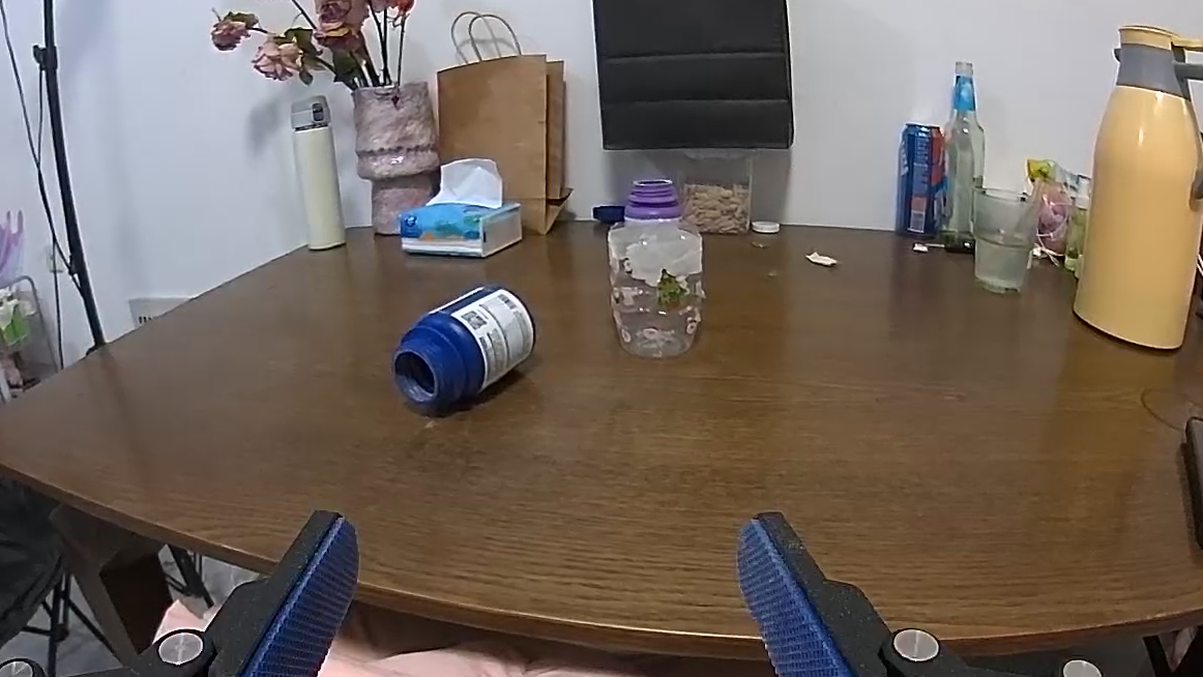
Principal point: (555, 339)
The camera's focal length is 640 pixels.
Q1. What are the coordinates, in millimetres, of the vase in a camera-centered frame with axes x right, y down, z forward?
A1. (-233, -347, 902)

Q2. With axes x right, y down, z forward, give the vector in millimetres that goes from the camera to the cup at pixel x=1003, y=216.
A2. (493, -143, 549)

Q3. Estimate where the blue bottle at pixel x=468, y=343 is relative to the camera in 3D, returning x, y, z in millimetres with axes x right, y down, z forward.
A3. (-51, -4, 407)

